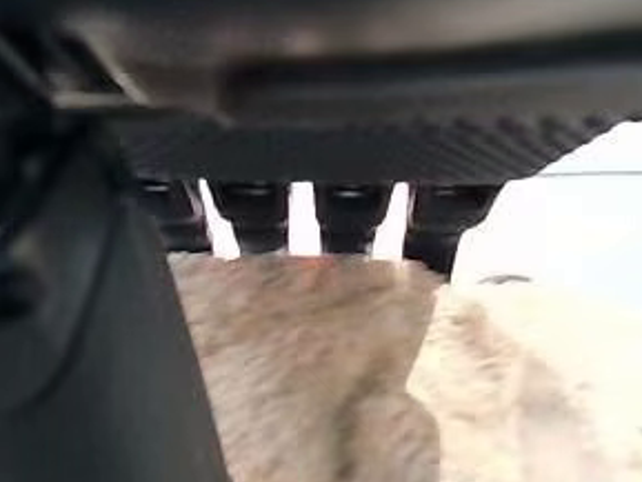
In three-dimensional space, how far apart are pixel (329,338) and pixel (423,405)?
2.1 cm
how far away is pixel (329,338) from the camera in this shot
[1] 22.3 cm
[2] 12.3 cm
[2]
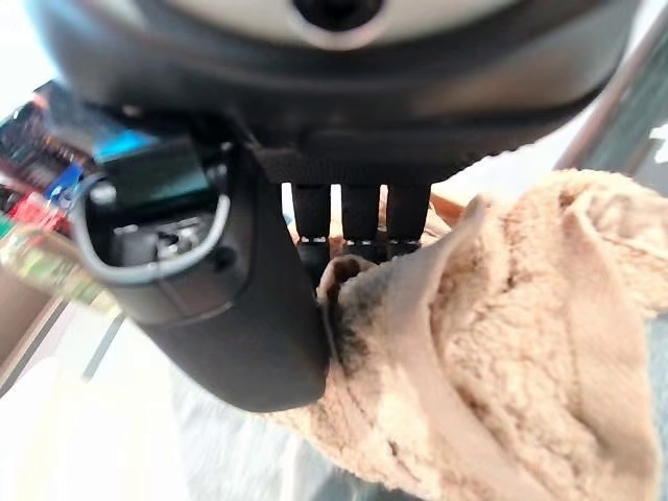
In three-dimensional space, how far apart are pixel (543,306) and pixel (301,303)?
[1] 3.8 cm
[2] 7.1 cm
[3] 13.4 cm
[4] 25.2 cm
[2]
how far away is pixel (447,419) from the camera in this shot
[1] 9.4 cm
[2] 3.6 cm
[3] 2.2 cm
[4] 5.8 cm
[1]
